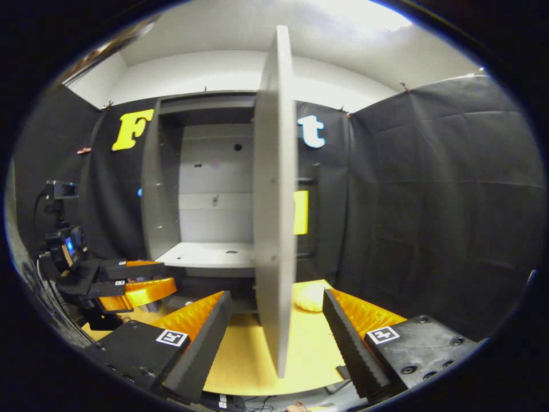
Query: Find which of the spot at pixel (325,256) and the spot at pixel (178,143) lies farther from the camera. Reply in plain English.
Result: The spot at pixel (325,256) is farther.
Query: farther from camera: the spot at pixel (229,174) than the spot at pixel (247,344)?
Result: Yes
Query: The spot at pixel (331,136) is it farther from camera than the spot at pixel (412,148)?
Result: Yes
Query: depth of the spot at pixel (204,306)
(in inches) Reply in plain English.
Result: Looks like 4.4 inches.
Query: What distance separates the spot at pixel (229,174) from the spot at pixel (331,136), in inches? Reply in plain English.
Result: Estimated: 29.3 inches.
